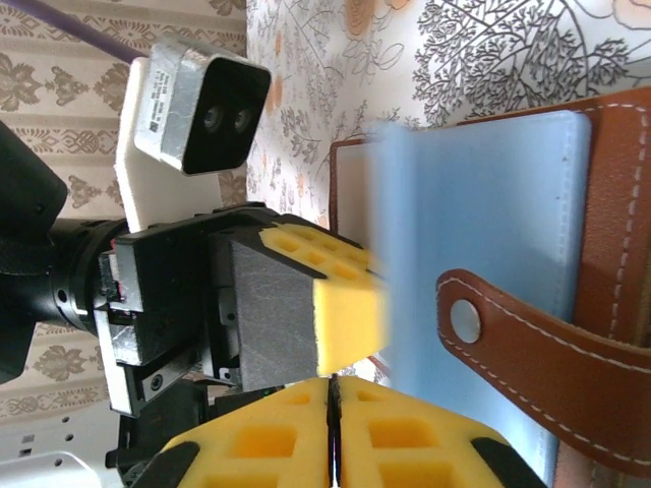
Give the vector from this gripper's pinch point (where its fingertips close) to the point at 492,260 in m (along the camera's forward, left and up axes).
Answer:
(0.003, -0.039, 0.031)

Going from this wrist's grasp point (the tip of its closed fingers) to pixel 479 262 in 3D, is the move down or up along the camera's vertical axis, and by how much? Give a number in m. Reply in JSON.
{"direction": "up", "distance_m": 0.031}

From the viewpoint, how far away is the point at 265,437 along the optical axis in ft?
0.23

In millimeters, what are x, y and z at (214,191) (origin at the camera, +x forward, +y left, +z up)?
(180, 52, 24)

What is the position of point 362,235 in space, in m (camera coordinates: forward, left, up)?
(0.176, -0.015, 0.004)

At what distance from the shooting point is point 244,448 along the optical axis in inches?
2.63

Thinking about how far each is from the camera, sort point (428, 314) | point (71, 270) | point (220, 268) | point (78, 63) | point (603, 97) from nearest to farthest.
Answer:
point (603, 97)
point (428, 314)
point (220, 268)
point (71, 270)
point (78, 63)

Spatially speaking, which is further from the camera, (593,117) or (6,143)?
(6,143)

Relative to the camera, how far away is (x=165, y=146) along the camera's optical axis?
13.8 cm

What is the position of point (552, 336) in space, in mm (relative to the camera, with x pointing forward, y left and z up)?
(69, -39, -16)

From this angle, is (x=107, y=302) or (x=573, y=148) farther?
(x=107, y=302)

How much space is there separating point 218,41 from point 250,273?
52.8 cm

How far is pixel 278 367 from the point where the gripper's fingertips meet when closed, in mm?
51

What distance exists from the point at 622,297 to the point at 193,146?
0.422ft

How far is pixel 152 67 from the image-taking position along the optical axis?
0.439 feet

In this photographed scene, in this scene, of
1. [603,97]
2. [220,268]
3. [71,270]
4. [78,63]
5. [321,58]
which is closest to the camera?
[603,97]

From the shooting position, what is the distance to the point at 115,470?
0.32 metres

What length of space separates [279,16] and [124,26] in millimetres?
305

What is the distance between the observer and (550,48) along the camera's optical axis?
0.09 meters

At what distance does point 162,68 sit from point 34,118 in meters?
0.52

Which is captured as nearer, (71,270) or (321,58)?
(71,270)

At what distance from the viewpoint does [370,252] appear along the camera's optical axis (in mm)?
167

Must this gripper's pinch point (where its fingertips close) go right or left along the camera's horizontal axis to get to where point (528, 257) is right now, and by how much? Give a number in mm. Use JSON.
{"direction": "right", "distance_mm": 43}

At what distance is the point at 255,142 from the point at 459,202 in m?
0.41

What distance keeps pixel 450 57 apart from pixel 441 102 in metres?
0.01

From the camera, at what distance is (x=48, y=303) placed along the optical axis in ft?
0.58

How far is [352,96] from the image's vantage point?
0.20m
